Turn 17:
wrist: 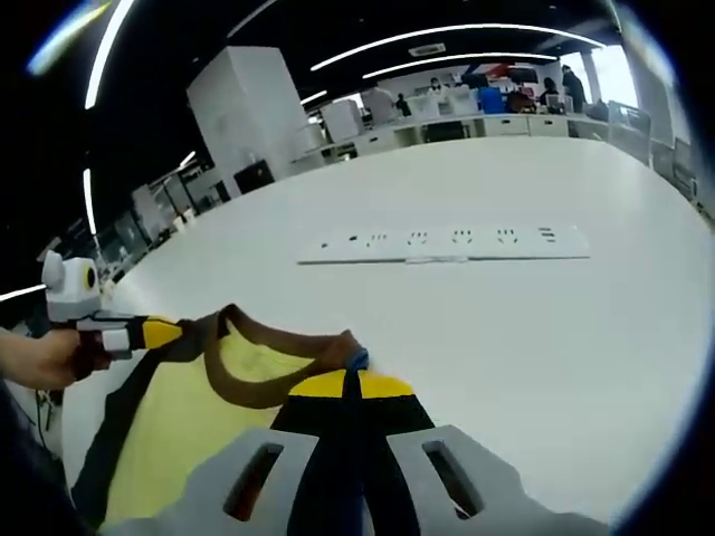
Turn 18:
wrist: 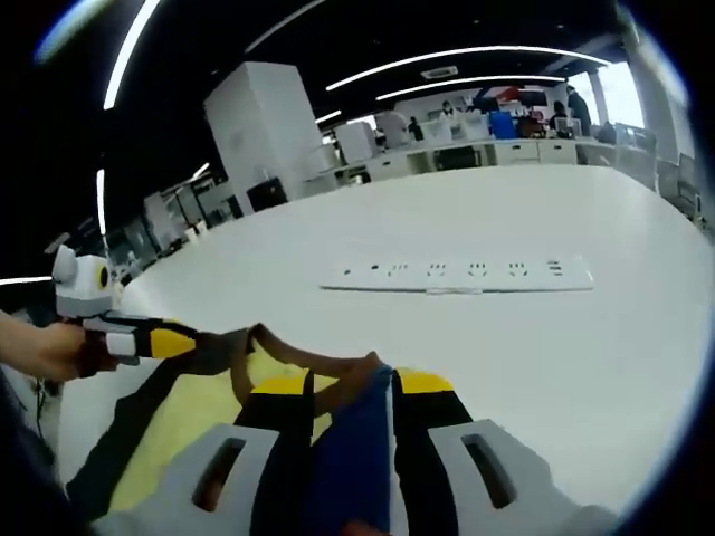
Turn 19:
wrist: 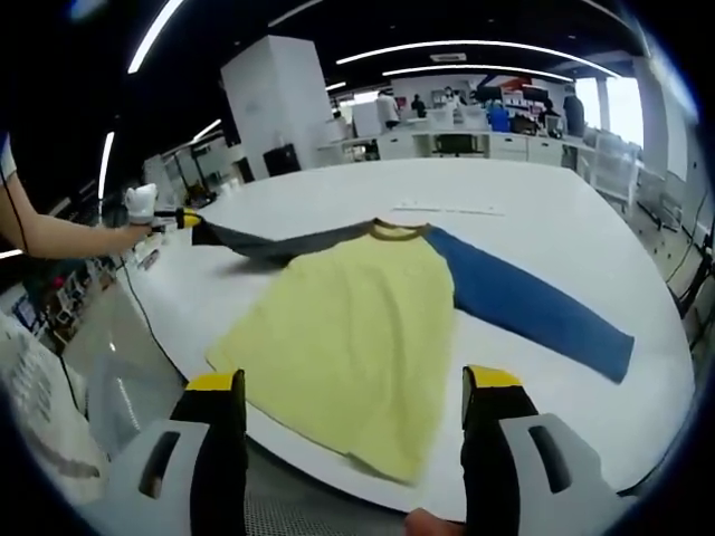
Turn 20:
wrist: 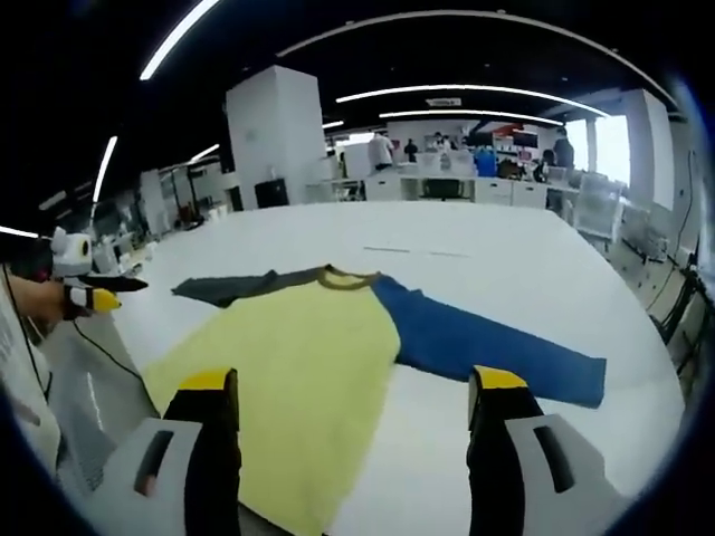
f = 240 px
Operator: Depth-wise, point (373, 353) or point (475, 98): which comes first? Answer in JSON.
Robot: {"estimate": "point (373, 353)"}
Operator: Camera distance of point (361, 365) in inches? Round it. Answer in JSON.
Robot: {"estimate_in": 11}
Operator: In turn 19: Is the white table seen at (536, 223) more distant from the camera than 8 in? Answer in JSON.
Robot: {"estimate": true}
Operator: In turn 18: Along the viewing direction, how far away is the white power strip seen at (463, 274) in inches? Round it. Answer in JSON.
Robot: {"estimate_in": 8}
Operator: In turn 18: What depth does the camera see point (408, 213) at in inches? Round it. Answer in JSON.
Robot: {"estimate_in": 16}
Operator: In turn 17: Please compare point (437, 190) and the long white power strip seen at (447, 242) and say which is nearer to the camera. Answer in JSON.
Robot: {"estimate": "long white power strip seen at (447, 242)"}
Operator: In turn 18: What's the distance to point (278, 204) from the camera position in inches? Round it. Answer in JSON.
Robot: {"estimate_in": 98}
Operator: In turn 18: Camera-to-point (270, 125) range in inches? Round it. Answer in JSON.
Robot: {"estimate_in": 89}
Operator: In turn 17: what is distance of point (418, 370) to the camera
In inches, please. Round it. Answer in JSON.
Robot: {"estimate_in": 5}
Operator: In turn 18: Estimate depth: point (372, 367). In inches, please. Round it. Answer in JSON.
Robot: {"estimate_in": 6}
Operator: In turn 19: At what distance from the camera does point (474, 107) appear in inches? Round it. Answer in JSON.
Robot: {"estimate_in": 66}
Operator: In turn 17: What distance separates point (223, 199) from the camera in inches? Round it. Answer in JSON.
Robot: {"estimate_in": 122}
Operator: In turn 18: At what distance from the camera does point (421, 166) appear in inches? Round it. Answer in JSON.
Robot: {"estimate_in": 87}
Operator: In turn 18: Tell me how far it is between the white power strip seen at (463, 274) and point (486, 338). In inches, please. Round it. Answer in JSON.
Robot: {"estimate_in": 3}
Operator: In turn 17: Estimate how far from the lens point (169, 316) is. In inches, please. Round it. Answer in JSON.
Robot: {"estimate_in": 11}
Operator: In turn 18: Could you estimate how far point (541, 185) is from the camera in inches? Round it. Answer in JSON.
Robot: {"estimate_in": 14}
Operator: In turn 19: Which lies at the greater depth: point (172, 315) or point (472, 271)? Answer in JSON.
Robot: {"estimate": "point (172, 315)"}
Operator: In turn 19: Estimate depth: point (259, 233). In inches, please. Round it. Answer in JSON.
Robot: {"estimate_in": 27}
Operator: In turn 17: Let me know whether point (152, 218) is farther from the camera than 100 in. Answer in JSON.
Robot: {"estimate": true}
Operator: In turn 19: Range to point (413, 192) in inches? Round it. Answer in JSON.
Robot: {"estimate_in": 26}
